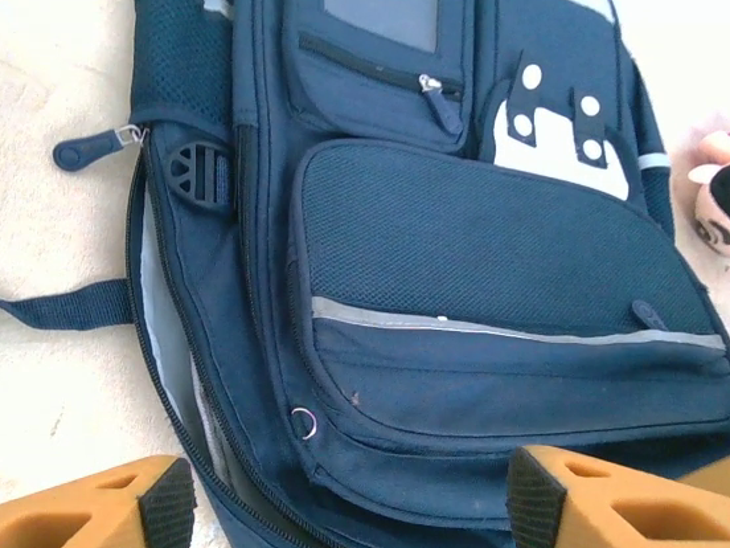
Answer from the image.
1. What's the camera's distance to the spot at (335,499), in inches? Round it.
8 in.
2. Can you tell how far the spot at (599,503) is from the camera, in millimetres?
69 mm.
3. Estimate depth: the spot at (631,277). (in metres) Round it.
0.28 m.
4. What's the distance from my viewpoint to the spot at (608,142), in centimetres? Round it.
34 cm.
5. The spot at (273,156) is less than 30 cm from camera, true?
Yes.
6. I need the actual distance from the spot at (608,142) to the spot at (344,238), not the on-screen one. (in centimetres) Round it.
21 cm.
